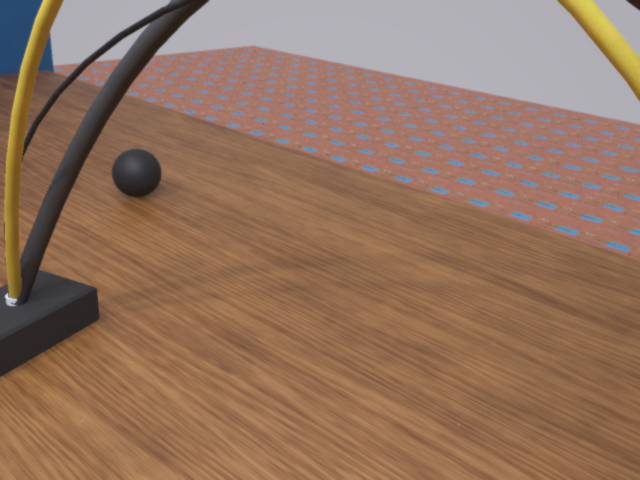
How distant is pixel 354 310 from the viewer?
579 mm

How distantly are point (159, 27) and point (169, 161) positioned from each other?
0.502 metres

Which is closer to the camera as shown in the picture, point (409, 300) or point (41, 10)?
point (41, 10)

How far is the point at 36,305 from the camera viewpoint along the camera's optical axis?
1.664 feet

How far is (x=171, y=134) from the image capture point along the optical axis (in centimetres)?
103.0

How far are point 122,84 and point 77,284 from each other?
162 mm

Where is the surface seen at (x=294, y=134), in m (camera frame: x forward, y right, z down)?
(3.979, -0.134, -0.556)

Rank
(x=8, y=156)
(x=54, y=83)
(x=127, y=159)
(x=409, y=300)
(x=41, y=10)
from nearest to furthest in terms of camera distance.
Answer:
(x=41, y=10) → (x=8, y=156) → (x=409, y=300) → (x=127, y=159) → (x=54, y=83)

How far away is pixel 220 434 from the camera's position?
433 millimetres

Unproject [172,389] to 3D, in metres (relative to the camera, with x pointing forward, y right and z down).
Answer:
(0.473, -0.092, 0.094)

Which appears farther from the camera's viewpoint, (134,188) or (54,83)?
(54,83)

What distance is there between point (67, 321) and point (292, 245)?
9.18 inches

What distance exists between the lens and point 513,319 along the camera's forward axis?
576mm

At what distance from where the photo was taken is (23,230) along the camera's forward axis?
2.293 feet

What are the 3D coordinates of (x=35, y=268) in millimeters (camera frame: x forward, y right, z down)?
(503, -190, 19)

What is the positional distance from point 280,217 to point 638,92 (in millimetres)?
514

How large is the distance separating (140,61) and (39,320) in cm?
18.4

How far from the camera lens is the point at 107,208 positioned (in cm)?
76.0

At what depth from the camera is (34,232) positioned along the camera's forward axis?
1.626 ft

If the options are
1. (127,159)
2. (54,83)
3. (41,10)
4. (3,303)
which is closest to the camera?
(41,10)

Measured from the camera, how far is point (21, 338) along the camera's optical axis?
0.484 metres

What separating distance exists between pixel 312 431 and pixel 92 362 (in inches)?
6.29

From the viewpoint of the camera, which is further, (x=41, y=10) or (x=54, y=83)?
(x=54, y=83)
